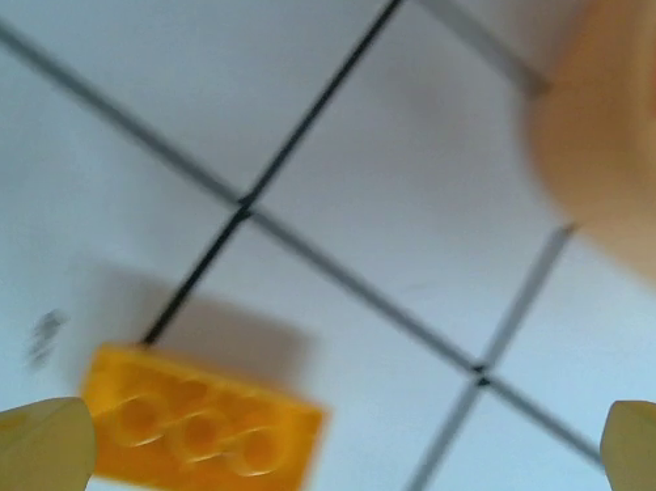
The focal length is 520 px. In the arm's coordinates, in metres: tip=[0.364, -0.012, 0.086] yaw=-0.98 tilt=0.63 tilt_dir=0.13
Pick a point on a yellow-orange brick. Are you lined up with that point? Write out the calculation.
Yellow-orange brick: at (203, 444)
Where the gripper would land if lowered vertically: (275, 367)
Gap right in the picture ≈ -0.023 m
Gap up in the picture ≈ -0.016 m
Picture right, in the arm's axes = (cos(yaw), sin(yaw)) = (cos(-0.98), sin(-0.98)) = (0.557, -0.830)
Picture up, in the arm's axes = (-sin(yaw), cos(yaw)) = (0.830, 0.557)
Move = gap right × picture right + gap up × picture up = -0.023 × (0.557, -0.830) + (-0.016) × (0.830, 0.557) = (-0.026, 0.010) m
New position = tip + move = (0.364, -0.012) + (-0.026, 0.010) = (0.338, -0.002) m
Length of the move = √((-0.026)² + 0.010²) = 0.028 m
Lined up (within 0.02 m)? 0.028 ≥ 0.02, so no
